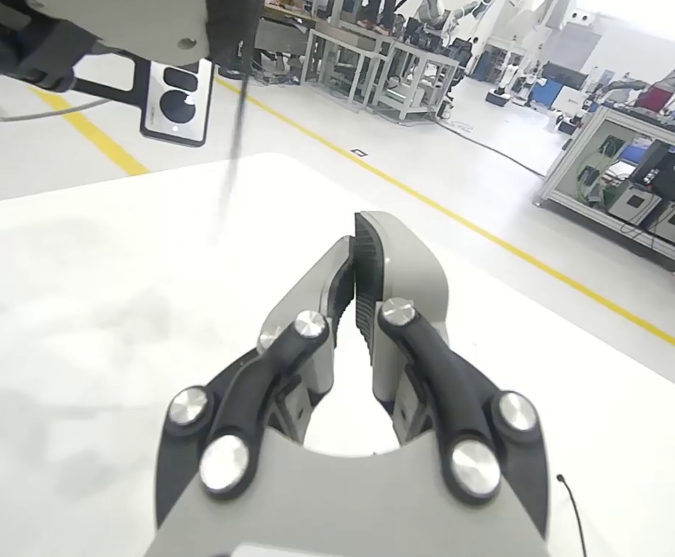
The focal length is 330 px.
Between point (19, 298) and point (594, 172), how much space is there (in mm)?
3490

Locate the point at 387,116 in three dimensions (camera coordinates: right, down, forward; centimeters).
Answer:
(63.0, -201.1, 377.9)

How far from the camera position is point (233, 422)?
68 millimetres

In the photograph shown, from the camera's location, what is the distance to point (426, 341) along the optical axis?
8.3 cm

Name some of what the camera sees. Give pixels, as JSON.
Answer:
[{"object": "zip tie", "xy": [240, 121]}]

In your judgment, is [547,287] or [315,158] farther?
[315,158]

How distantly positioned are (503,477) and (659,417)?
0.537 m

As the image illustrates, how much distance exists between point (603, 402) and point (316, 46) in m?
4.538

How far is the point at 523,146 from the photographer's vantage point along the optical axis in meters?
4.261

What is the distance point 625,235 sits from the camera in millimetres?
2496

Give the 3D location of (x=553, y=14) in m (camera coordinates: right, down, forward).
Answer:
(3.485, -4.263, 4.577)

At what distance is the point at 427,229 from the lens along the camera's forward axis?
202.1cm

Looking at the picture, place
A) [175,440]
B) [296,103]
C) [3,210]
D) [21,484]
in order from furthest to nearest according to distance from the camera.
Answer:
[296,103] → [3,210] → [21,484] → [175,440]

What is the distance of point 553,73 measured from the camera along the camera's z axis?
508.3 centimetres

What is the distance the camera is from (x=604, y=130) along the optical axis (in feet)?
7.886

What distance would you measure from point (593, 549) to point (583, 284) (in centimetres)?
213.9

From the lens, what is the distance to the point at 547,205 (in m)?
2.916

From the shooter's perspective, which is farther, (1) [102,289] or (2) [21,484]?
(1) [102,289]
